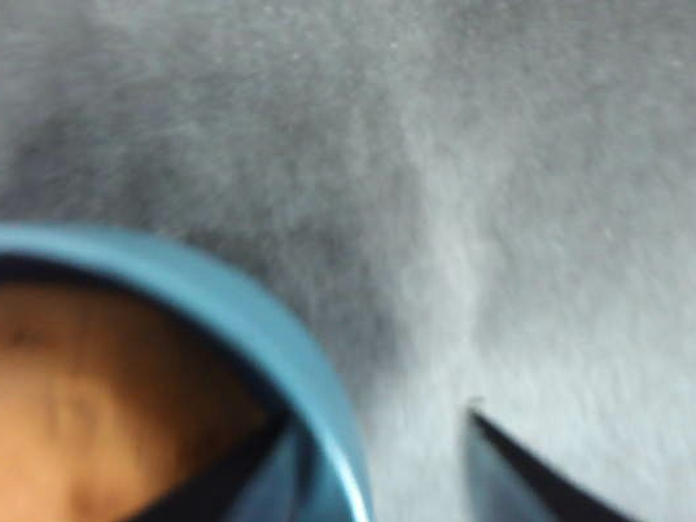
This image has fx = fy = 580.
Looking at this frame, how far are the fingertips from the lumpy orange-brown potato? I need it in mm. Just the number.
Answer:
59
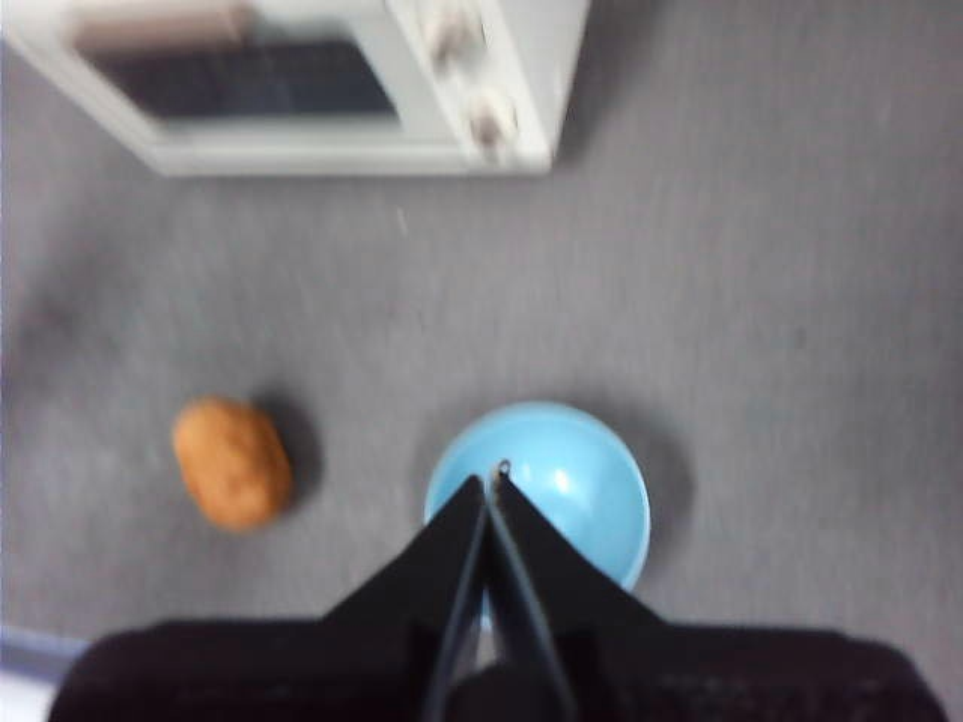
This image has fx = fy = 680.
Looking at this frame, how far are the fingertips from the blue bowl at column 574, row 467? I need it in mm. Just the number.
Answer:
264
